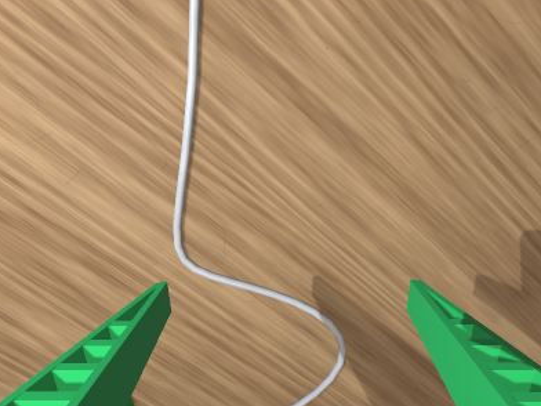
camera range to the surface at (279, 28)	9 inches
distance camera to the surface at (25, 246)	11 inches
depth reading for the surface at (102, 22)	9 inches
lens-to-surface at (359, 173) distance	10 inches
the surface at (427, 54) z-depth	9 inches
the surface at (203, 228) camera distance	10 inches
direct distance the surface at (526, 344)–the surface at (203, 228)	12 inches
